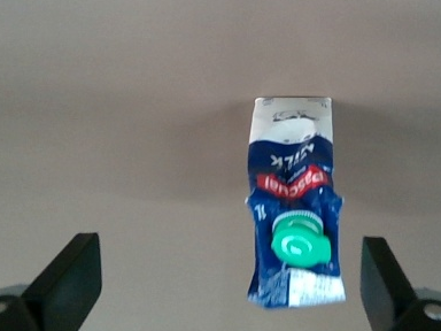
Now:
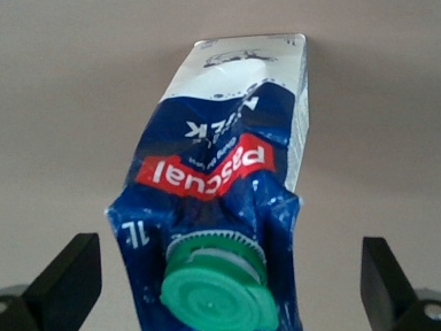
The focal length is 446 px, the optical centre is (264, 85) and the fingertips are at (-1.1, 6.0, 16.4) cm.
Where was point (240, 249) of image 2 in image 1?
[313, 222]
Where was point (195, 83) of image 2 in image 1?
[271, 132]
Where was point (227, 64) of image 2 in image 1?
[289, 121]
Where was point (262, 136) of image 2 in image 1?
[319, 166]
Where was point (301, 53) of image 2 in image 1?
[330, 112]
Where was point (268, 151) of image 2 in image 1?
[324, 174]
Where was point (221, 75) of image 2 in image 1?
[286, 127]
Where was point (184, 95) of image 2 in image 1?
[265, 139]
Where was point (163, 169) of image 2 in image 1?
[268, 181]
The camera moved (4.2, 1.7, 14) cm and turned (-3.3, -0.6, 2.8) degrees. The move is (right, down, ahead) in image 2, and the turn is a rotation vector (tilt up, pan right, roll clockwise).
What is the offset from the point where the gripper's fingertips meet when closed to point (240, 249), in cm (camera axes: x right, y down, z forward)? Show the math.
Same point in image 1: (313, 222)
Lens distortion: small
Without the rotation = (313, 222) rotated by (3.3, 0.6, -2.8) degrees = (323, 192)
Shift in x = 323 - 240 = 83 px
Pixels from centre = 323 - 264 = 59 px
Depth = (focal length · move right - pixels from centre · move ahead) / shift = (446 · 4.2 - 59 · 14) / 83 = (1873.2 - 826) / 83 = 1047.2 / 83 = 12.6 cm
Right of the camera = (x - centre x) · depth / focal length = (240 - 264) · 12.6 / 446 = -0.7 cm
Down from the camera = (y - centre y) · depth / focal length = (249 - 85) · 12.6 / 446 = 4.6 cm
From the fingertips = (right, down, depth) - fingertips = (-0.7, 4.6, 12.6) - (-1.1, 6.0, 16.4) = (0.4, -1.4, -3.8) cm
Would closing now pinch that exact spot? no
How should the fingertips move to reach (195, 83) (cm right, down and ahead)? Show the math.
Same point in image 1: (271, 132)
Lens distortion: small
Without the rotation = (271, 132) rotated by (3.3, 0.6, -2.8) degrees = (277, 106)
Shift in x = 277 - 195 = 82 px
Pixels from centre = 277 - 264 = 13 px
Depth = (focal length · move right - pixels from centre · move ahead) / shift = (446 · 4.2 - 13 · 14) / 82 = (1873.2 - 182) / 82 = 1691.2 / 82 = 20.6 cm
Right of the camera = (x - centre x) · depth / focal length = (195 - 264) · 20.6 / 446 = -3.2 cm
Down from the camera = (y - centre y) · depth / focal length = (83 - 85) · 20.6 / 446 = -0.1 cm
From the fingertips = (right, down, depth) - fingertips = (-3.2, -0.1, 20.6) - (-1.1, 6.0, 16.4) = (-2.1, -6.1, 4.2) cm
Would closing now pinch that exact spot? no
